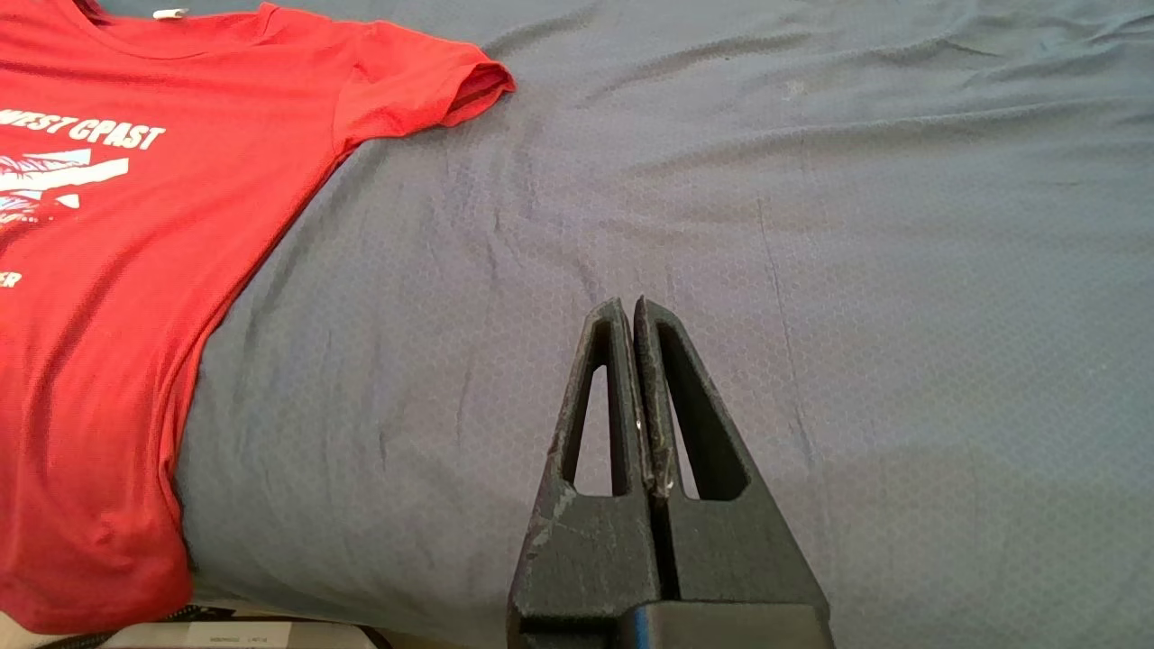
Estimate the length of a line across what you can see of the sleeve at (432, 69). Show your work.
Physical span: about 12.7 cm
Opposite edges: (339, 91), (487, 57)
Span in pixels = sqrt((487 - 339)^2 + (91 - 57)^2) = 152 px
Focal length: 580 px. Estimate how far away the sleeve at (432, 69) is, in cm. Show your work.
Depth = focal length * physical span / span in pixels = 580 * 12.7 / 152 = 48.5 cm
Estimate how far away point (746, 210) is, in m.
0.39
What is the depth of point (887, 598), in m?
0.28
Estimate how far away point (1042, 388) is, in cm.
31.3
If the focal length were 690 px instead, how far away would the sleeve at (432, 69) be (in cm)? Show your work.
Depth = focal length * physical span / span in pixels = 690 * 12.7 / 152 = 57.7 cm
